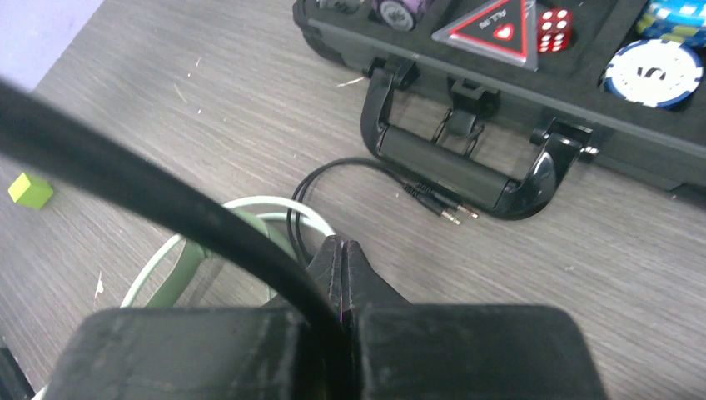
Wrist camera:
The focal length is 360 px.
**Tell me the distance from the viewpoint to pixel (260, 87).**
13.6 in.

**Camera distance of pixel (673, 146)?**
6.7 in.

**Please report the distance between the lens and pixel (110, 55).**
17.6 in.

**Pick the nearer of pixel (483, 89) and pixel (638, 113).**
Pixel (638, 113).

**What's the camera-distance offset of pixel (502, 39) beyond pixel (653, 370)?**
1.4 in.

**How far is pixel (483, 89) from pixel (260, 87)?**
8.5 in.

